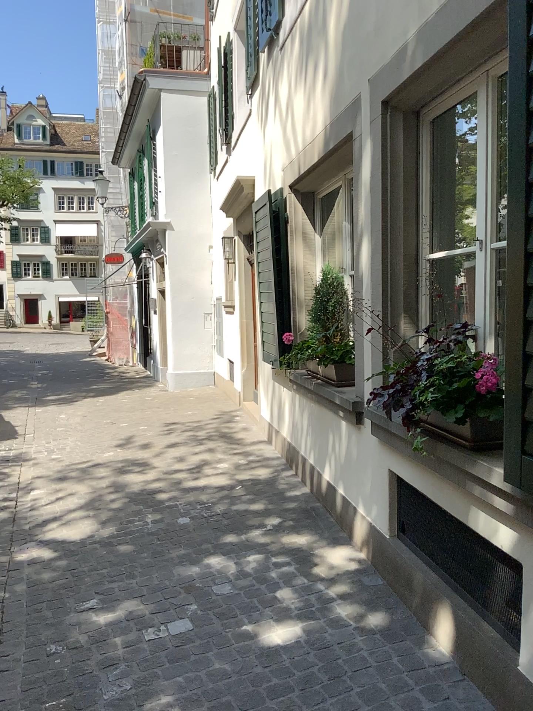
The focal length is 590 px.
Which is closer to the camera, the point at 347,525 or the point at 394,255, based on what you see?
the point at 394,255

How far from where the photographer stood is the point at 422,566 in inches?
107

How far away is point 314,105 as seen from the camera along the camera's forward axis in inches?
155

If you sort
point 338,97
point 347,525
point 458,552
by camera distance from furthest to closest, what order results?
1. point 347,525
2. point 338,97
3. point 458,552

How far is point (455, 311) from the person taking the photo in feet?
9.61

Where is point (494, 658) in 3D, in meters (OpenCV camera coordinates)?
(0.79, 1.06, 2.06)

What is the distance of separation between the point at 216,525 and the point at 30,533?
1295 mm

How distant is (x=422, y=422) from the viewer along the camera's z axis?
2381mm

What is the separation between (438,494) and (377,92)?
6.29 ft

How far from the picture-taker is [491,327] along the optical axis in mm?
2357

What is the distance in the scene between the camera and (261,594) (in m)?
2.99

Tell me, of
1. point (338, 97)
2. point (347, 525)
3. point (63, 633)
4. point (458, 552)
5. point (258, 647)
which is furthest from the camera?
point (347, 525)

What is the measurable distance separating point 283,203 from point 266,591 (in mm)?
3149

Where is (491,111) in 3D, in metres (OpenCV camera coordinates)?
(0.85, -0.92, 2.24)

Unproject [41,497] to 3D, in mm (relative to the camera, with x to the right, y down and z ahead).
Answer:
(-1826, 1161, 4789)

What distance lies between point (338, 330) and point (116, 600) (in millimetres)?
2134

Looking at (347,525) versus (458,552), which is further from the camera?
(347,525)

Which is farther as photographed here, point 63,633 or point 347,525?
point 347,525

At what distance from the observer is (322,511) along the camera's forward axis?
4.05m

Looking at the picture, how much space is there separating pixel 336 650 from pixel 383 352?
4.45 feet

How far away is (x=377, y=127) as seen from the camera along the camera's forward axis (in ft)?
9.70

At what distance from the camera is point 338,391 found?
3648 mm

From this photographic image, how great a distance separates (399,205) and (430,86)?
0.56m
